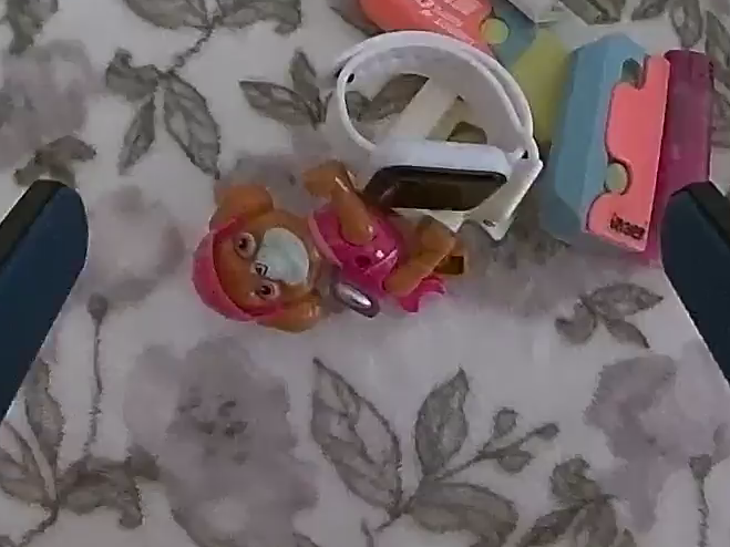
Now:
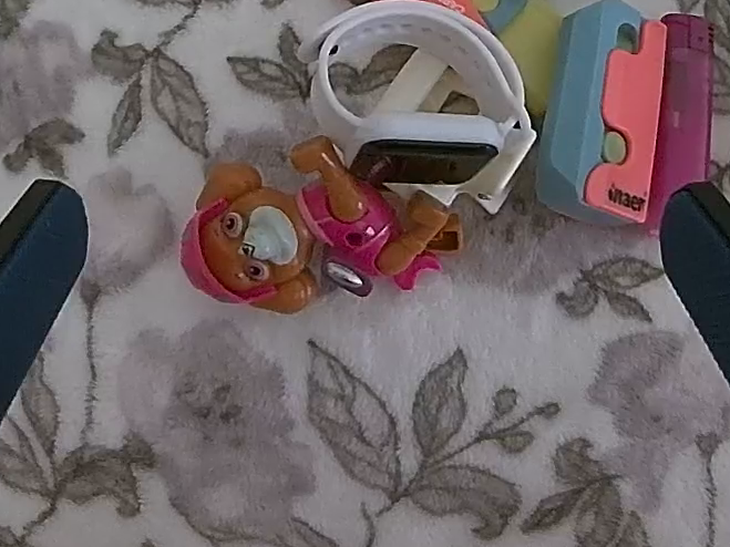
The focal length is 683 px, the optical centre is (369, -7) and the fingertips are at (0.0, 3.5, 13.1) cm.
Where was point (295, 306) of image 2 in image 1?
[302, 325]
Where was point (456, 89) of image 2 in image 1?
[465, 119]
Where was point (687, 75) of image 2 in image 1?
[687, 110]
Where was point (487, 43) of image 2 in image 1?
[497, 75]
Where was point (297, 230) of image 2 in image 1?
[308, 252]
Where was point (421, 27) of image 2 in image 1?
[433, 58]
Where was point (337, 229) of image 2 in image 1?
[347, 252]
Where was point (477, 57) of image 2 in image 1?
[487, 88]
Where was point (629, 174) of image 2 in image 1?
[630, 204]
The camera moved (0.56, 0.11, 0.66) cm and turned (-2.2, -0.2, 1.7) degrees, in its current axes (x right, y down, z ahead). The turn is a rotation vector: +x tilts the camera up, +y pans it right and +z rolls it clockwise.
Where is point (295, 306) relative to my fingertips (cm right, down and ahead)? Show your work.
Match in image 1: (302, 325)
Lens distortion: too large to triangulate
Estimated depth ~ 19.0 cm
Right of the camera ~ -2.2 cm
Down from the camera ~ 9.4 cm
From the fingertips = (right, down, depth) - fingertips = (-2.2, 9.4, 19.0) - (0.0, 3.5, 13.1) = (-2.2, 5.9, 5.9) cm
Between the fingers? no
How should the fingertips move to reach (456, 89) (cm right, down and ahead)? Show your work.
Match in image 1: (465, 119)
Lens distortion: too large to triangulate
Estimated depth ~ 20.8 cm
Right of the camera = (x - centre x) * depth / focal length = (456 - 369) * 20.8 / 683 = 2.6 cm
Down from the camera = (y - centre y) * depth / focal length = (89 - (-7)) * 20.8 / 683 = 2.9 cm
From the fingertips = (right, down, depth) - fingertips = (2.6, 2.9, 20.8) - (0.0, 3.5, 13.1) = (2.6, -0.6, 7.7) cm
Between the fingers? no
